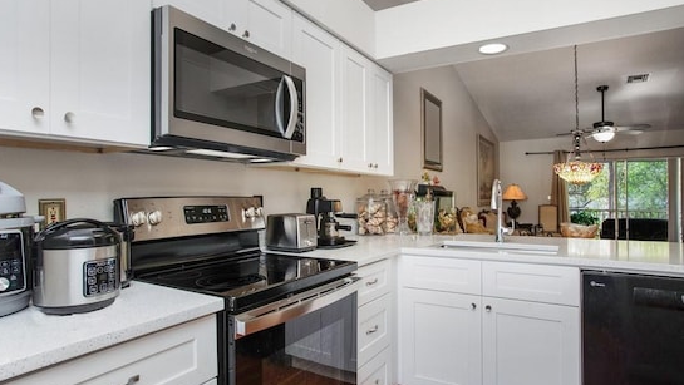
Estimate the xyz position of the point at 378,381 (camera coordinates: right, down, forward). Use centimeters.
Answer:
(18, 94, 198)

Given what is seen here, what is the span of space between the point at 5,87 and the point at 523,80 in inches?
242

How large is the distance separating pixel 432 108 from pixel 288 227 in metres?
3.19

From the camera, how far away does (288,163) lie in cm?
191

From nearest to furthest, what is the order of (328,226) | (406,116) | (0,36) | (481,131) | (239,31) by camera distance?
(0,36) → (239,31) → (328,226) → (406,116) → (481,131)

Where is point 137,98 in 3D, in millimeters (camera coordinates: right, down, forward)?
(-614, -283, 1223)

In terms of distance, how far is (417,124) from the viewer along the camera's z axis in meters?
4.24

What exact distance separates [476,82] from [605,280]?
4.89m

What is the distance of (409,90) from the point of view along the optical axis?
409 centimetres

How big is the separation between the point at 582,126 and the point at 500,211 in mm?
6068

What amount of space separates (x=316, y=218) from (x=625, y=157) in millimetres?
7327

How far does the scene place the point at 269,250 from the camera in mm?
2018

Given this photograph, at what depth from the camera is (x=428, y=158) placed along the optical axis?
4480 millimetres

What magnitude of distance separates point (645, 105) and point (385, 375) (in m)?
6.62

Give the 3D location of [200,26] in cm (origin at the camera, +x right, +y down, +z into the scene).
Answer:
(-47, -55, 135)

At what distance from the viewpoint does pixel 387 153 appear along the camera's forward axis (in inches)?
107

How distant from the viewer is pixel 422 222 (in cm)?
281

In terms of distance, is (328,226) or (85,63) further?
(328,226)

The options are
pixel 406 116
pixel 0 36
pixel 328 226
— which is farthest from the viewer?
pixel 406 116

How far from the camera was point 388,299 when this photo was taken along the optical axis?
2.09 meters

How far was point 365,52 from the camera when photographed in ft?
8.03

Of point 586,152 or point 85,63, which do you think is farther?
point 586,152

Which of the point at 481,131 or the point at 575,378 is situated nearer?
the point at 575,378
